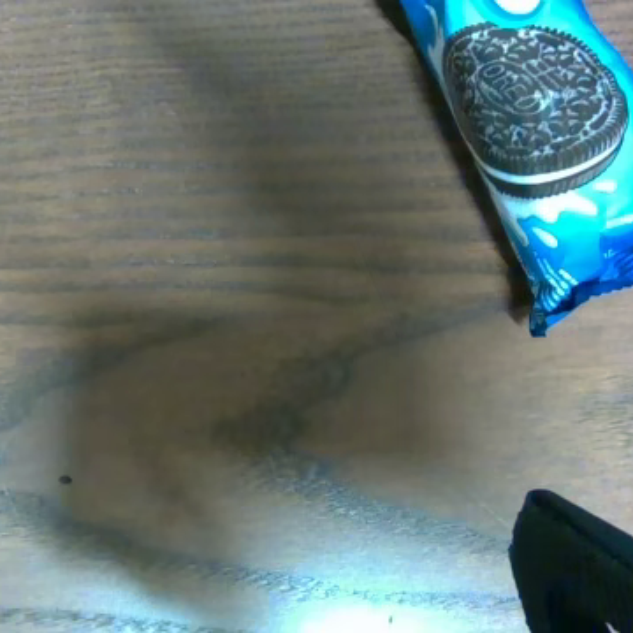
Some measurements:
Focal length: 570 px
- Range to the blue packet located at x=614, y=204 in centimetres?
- 12.8cm
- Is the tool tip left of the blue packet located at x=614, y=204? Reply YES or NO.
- YES
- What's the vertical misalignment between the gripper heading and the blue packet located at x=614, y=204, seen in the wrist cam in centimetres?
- 3.9cm up
